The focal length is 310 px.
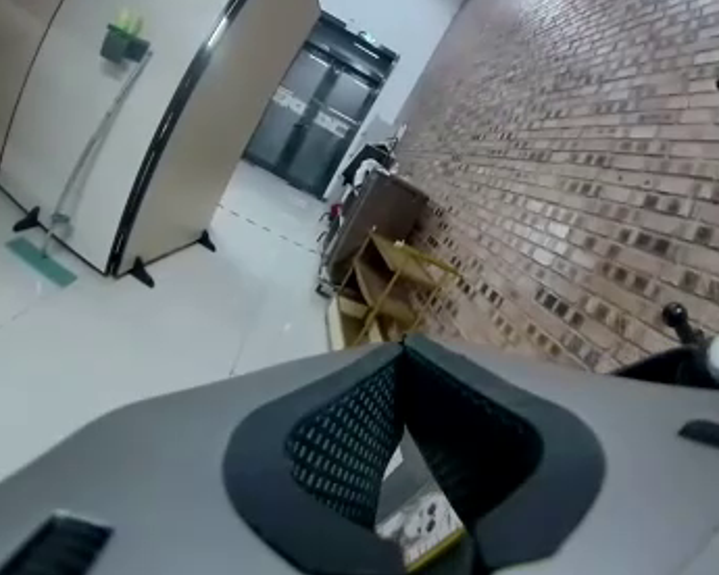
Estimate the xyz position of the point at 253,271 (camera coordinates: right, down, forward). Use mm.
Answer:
(-728, -87, 2167)

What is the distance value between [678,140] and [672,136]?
29mm

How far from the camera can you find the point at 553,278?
0.972m

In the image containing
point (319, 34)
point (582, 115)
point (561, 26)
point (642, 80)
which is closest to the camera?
point (642, 80)

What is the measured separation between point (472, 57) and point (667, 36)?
2316 mm

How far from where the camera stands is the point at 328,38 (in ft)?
12.858

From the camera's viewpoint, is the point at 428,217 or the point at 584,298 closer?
the point at 584,298

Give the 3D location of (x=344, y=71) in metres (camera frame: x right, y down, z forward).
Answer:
(-0.311, -3.343, 4.165)

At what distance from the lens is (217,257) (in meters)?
2.044

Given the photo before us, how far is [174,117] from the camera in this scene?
103.6 cm

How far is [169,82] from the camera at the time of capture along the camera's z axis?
3.124 feet

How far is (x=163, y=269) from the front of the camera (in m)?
1.605

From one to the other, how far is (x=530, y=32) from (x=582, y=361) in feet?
7.137

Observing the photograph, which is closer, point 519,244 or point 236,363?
point 519,244

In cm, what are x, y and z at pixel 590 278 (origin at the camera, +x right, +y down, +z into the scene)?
(69.4, 1.1, 82.6)

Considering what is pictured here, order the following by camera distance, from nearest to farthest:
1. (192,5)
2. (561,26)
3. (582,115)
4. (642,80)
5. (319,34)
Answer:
(642,80), (192,5), (582,115), (561,26), (319,34)

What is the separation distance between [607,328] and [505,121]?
4.495ft

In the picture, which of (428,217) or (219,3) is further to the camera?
(428,217)

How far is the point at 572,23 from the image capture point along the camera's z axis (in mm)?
1094

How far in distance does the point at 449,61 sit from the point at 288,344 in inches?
145.35

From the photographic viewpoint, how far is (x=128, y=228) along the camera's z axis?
1200 mm

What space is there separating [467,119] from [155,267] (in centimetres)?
229.2

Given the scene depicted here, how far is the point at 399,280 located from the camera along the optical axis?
6.712 ft
